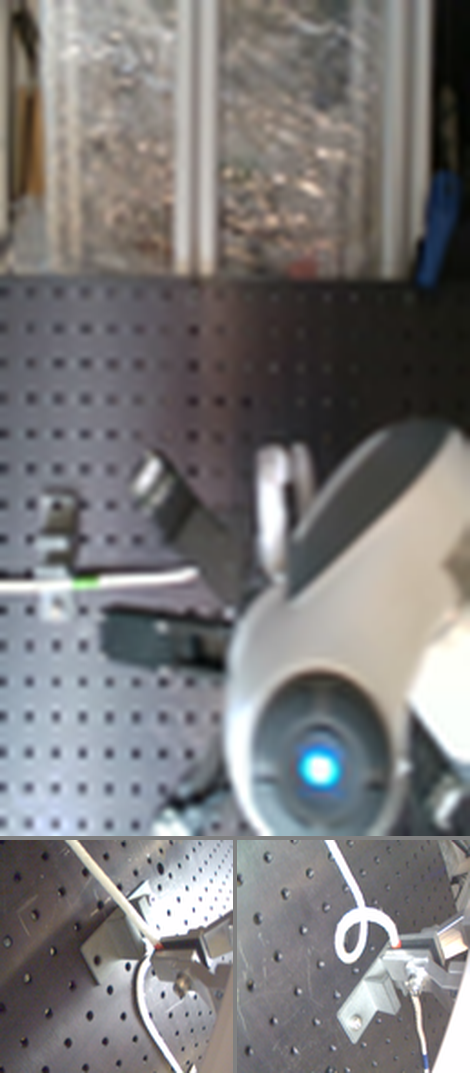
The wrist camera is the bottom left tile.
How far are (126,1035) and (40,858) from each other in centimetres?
13.7

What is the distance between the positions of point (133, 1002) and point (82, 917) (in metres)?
0.077

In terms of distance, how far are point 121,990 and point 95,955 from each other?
36 mm

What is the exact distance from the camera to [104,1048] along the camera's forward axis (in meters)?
0.163

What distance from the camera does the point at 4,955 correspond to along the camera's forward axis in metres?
0.115

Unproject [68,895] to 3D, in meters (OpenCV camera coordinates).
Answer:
(-0.038, -0.036, 0.141)

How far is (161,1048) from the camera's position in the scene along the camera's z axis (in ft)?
0.661

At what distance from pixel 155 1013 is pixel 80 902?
0.116m

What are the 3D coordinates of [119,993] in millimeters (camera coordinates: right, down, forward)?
(1, 24, 170)

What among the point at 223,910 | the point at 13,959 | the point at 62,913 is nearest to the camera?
the point at 13,959

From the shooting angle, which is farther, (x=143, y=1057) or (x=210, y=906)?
(x=210, y=906)

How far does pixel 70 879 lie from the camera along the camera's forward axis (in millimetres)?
141

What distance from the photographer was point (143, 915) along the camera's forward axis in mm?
149

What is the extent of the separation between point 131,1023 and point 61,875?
118 millimetres

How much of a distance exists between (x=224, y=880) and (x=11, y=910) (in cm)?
33.5

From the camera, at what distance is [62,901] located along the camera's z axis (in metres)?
0.138

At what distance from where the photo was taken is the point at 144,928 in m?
0.131

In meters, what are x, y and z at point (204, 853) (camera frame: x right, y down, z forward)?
(0.133, -0.121, 0.258)

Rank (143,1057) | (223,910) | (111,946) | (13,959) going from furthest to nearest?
1. (223,910)
2. (143,1057)
3. (111,946)
4. (13,959)

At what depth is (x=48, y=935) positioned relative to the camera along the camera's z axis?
13.3cm

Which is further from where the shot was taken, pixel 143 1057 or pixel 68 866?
pixel 143 1057

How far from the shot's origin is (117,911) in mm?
156

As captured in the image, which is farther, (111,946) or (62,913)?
(111,946)
